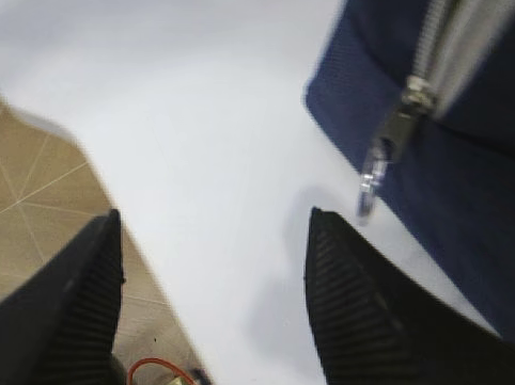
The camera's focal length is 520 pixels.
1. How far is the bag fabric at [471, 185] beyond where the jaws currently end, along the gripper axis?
0.039 m
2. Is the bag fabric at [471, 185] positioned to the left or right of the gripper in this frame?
right
